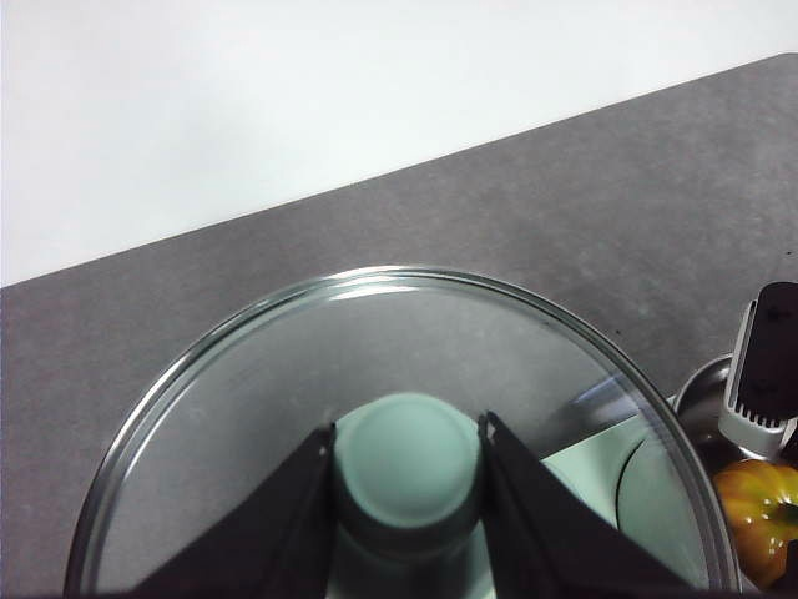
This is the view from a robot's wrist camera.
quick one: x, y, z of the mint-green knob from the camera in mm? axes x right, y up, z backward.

(0, -29, -109)

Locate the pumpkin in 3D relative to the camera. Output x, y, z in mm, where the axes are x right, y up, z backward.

(184, -102, -300)

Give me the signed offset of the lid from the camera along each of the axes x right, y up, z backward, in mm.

(-23, -13, -173)

